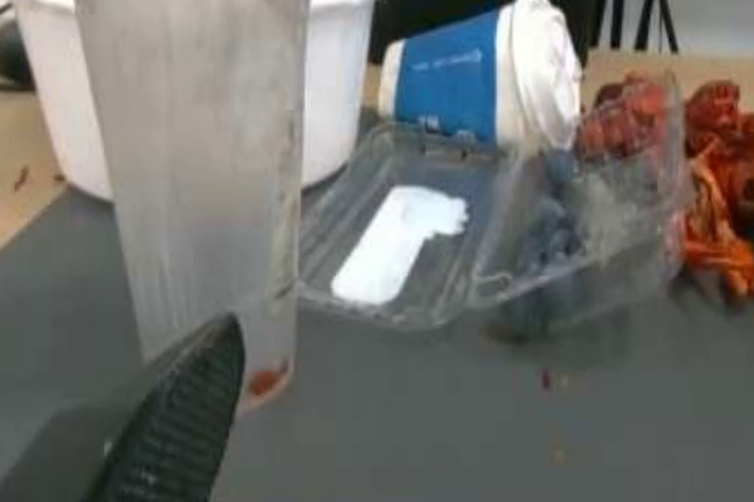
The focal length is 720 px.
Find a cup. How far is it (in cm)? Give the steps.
Position in the image: (495, 75)
Endpoints: (394, 43), (579, 81)
Span in pixels = √((579 - 394)² + (81 - 43)²) = 189 px
True span ≈ 13.8 cm
Distance = focal length × true span / span in pixels = 720 × 13.8 / 189 = 52.6 cm
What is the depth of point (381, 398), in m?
0.290
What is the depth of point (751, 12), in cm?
287.1
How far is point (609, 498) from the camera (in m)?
0.251
